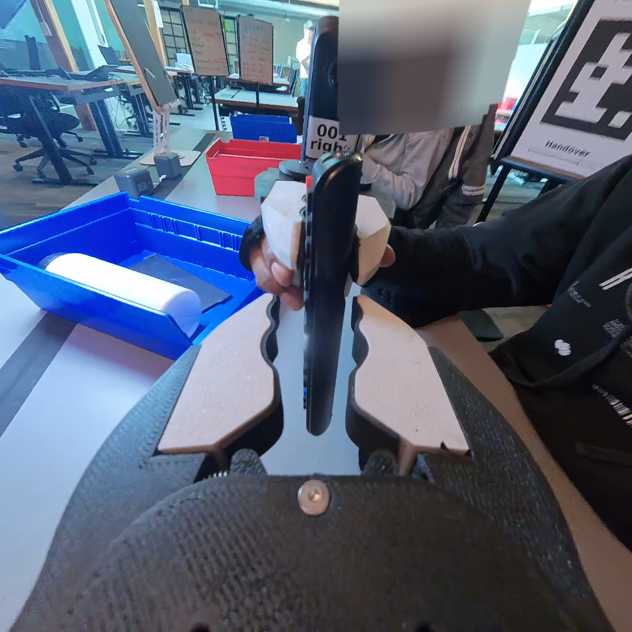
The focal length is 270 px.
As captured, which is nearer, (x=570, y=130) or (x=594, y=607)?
(x=594, y=607)

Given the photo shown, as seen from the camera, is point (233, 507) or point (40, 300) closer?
point (233, 507)

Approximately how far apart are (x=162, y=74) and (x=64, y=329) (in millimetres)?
983

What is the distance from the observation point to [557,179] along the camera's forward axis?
22.58 inches

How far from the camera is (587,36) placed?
1.573 ft

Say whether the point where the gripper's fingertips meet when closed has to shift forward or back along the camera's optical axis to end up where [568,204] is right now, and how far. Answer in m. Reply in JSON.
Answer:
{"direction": "forward", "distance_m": 0.170}

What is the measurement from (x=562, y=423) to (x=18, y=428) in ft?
1.801

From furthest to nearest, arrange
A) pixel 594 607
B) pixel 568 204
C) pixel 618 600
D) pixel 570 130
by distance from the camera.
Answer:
pixel 570 130 > pixel 568 204 > pixel 618 600 > pixel 594 607

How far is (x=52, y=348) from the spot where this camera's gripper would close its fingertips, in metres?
0.377

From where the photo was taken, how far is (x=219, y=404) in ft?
0.236

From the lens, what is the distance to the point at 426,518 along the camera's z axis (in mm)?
47

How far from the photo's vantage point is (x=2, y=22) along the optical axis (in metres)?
0.356

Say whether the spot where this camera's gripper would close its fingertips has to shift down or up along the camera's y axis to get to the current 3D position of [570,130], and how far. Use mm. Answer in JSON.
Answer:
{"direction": "up", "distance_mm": 365}

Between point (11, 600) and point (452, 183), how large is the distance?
1.222 metres

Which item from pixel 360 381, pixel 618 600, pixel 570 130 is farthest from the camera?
pixel 570 130

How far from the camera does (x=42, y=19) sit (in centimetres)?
327.7

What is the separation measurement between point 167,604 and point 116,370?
13.79 inches

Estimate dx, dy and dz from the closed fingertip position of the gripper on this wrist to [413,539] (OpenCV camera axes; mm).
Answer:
(17, 47, -100)

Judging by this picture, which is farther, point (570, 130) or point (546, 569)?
point (570, 130)

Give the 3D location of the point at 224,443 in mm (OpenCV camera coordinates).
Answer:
(-22, 30, 63)

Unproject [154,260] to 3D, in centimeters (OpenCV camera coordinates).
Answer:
(-28.8, -9.8, 47.4)

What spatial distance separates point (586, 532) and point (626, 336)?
7.27 inches

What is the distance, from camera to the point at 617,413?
255 mm

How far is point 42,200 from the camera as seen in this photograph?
2.230 metres

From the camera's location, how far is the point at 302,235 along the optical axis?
0.413 ft

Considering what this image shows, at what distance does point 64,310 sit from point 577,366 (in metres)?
0.605

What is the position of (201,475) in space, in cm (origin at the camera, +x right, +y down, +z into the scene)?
(-2.5, 3.5, 5.8)
